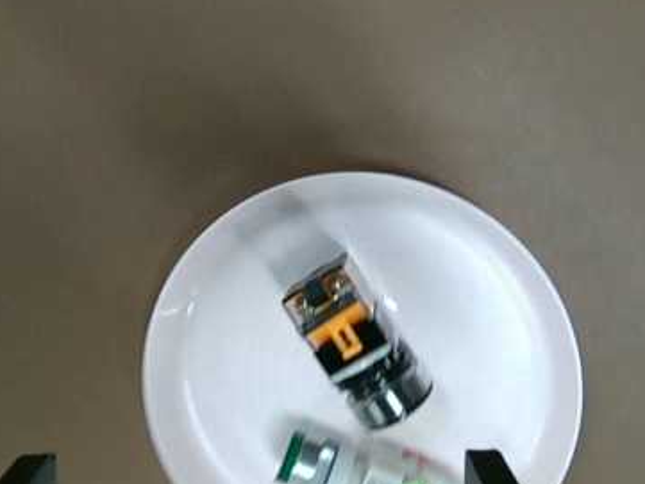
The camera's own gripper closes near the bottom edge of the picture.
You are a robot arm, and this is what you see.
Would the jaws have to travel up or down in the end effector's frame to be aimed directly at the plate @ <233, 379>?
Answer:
Down.
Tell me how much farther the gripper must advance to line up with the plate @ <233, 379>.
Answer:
14.2cm.
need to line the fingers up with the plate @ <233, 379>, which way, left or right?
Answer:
Left.
